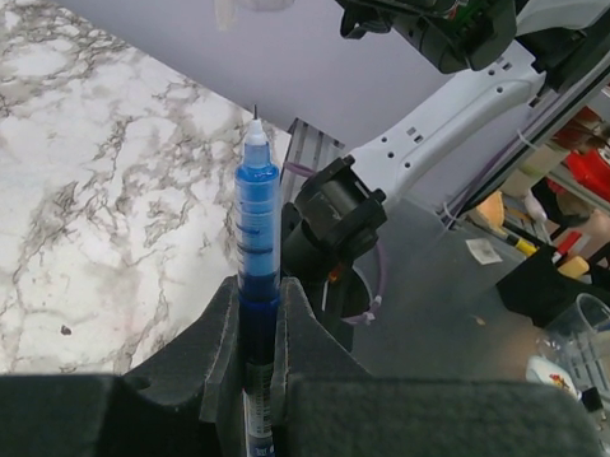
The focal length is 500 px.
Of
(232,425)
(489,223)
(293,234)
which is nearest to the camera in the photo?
(232,425)

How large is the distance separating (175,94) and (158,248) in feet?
0.918

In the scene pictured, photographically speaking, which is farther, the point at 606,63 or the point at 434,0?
the point at 606,63

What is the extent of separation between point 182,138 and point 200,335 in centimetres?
57.2

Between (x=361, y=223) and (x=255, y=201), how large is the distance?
37.7 centimetres

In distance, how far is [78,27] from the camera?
0.672 meters

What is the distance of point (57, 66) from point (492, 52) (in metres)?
0.531

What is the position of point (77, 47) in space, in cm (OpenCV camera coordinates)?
(-30.1, -23.9, 64.3)

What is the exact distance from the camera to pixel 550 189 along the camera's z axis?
1364mm

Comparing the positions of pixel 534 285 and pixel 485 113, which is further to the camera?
pixel 534 285

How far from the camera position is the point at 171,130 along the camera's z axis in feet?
2.082

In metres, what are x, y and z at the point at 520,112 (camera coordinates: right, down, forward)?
(0.316, -0.171, 0.742)

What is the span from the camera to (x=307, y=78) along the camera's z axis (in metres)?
0.755

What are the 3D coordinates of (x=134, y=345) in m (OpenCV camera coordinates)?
(-0.147, 0.101, 0.423)

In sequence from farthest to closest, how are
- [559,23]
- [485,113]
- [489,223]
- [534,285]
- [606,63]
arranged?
1. [489,223]
2. [534,285]
3. [606,63]
4. [485,113]
5. [559,23]

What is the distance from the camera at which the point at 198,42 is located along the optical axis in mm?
732

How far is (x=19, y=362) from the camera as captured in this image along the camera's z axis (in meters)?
0.366

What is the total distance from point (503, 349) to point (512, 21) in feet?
1.781

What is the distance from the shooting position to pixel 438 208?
852 millimetres

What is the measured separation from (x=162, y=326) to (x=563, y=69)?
431 mm

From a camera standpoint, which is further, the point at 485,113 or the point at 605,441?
the point at 605,441

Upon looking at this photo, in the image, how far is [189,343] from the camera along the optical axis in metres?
0.094

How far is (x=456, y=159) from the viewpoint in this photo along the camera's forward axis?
0.802 m
